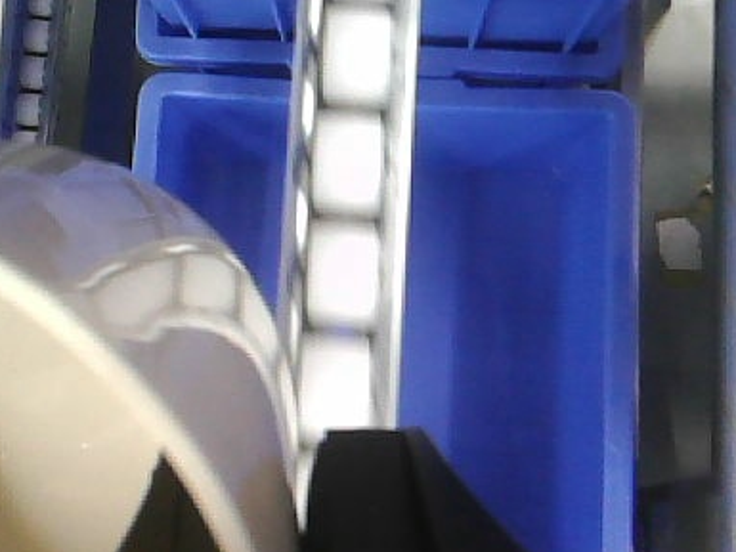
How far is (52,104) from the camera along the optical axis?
860 mm

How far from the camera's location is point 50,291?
7.7 centimetres

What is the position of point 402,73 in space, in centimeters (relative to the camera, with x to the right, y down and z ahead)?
(1.1, -6.7, 31.2)

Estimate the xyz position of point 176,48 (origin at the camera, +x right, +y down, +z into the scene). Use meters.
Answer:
(-0.144, -0.171, 0.696)

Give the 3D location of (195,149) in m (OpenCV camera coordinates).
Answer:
(-0.139, -0.103, 0.754)

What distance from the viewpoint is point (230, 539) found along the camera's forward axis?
79 millimetres

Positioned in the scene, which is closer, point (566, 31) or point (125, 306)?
point (125, 306)

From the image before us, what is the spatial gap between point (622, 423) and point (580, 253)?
0.14m

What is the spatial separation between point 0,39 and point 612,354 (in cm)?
44.8

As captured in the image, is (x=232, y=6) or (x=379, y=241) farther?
(x=232, y=6)

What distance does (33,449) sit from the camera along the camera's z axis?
15.6cm

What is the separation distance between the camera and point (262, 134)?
0.76m

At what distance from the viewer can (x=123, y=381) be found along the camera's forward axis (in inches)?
3.03

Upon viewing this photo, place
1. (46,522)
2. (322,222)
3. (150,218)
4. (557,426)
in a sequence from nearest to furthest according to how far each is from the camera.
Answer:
1. (150,218)
2. (46,522)
3. (322,222)
4. (557,426)

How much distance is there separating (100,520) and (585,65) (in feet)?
1.97

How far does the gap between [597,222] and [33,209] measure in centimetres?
61.3

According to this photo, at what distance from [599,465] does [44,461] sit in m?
0.54

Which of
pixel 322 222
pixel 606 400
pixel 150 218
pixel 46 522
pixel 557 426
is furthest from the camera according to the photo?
pixel 557 426

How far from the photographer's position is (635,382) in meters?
0.64

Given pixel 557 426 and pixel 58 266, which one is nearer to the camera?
pixel 58 266

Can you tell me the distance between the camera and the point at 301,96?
1.009 ft

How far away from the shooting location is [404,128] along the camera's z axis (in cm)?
31.1

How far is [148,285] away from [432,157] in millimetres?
718
